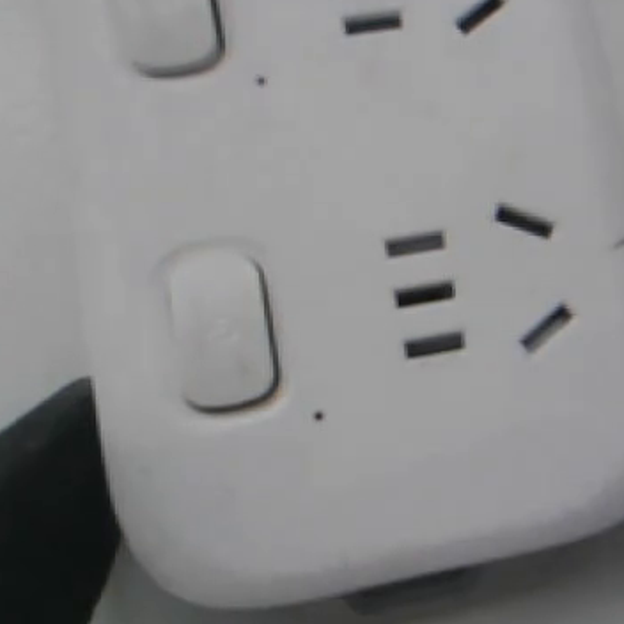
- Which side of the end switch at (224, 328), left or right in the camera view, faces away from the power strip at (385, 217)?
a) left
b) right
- a
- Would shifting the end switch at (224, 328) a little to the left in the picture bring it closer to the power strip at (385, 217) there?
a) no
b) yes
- a
